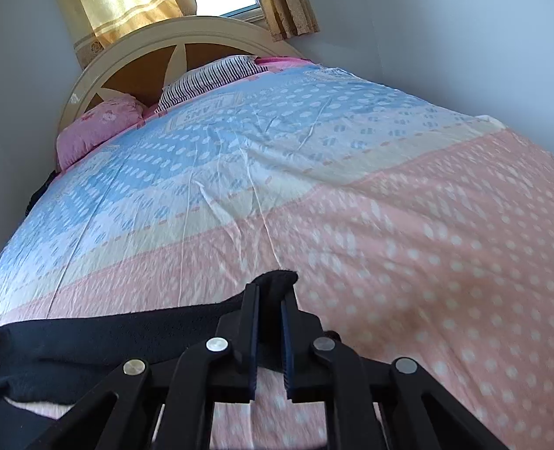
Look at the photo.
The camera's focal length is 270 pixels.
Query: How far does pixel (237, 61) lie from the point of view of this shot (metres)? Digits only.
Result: 1.256
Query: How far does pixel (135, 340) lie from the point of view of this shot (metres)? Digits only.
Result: 0.174
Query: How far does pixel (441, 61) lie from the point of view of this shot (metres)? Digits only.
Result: 1.063
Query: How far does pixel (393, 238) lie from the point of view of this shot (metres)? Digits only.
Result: 0.249
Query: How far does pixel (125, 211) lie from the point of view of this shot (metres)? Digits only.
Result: 0.499
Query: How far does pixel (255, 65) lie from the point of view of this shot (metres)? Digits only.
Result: 1.231
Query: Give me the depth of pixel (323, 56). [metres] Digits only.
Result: 1.595
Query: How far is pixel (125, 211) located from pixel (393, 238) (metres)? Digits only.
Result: 0.501
